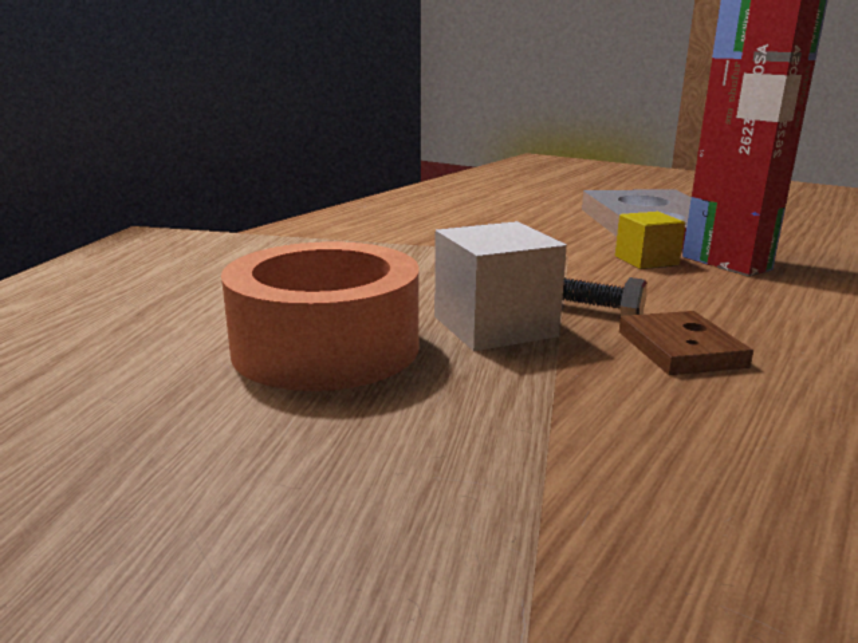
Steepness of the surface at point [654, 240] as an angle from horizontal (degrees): 90
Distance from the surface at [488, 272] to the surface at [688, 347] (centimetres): 12
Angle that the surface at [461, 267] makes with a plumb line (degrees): 0
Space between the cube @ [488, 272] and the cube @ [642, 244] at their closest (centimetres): 13
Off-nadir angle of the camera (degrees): 68
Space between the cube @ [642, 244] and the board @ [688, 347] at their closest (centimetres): 11
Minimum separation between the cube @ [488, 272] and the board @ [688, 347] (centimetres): 4
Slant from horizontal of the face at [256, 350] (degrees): 90
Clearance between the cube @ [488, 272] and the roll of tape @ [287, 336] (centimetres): 2
